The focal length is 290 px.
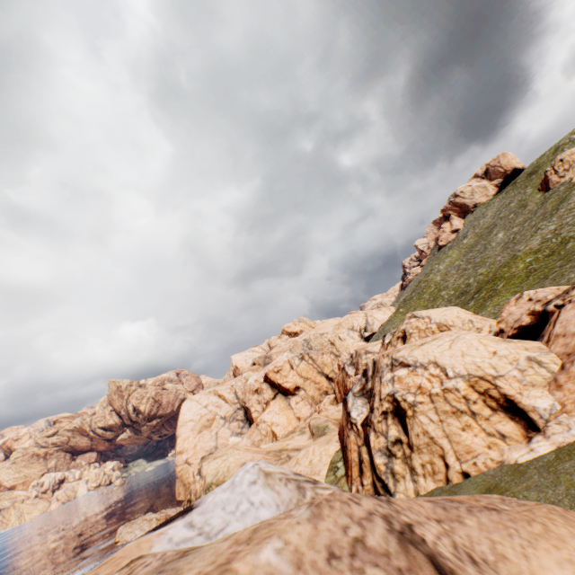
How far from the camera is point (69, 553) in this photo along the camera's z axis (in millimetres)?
50469

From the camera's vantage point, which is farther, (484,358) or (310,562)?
(484,358)

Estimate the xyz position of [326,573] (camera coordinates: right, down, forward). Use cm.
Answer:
(43, 316, 318)

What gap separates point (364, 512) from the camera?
4184 mm

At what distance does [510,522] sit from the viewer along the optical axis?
4.83 m

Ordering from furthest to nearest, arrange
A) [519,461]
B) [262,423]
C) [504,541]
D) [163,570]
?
[262,423] → [519,461] → [504,541] → [163,570]

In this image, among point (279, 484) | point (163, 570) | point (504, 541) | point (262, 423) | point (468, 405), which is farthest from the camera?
point (262, 423)

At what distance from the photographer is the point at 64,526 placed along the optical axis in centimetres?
7644

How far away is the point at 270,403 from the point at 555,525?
65.1 m

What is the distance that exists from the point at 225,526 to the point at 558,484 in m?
9.89

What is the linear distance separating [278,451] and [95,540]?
4864cm

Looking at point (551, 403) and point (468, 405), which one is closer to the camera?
point (551, 403)

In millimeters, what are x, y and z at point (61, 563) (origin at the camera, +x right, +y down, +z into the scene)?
(-36816, 45014, 46844)

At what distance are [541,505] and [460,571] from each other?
375cm

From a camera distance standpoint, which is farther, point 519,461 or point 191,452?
point 191,452

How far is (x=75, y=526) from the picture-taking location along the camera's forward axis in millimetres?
69875

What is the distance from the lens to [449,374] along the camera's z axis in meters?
14.4

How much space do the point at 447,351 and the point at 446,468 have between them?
5621 millimetres

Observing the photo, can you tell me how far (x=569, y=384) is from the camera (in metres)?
11.0

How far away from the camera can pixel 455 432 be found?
43.1 feet

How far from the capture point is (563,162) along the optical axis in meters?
63.3

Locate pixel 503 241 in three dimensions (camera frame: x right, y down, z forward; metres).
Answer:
(47.42, -10.15, 63.09)

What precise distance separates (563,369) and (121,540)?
207 ft
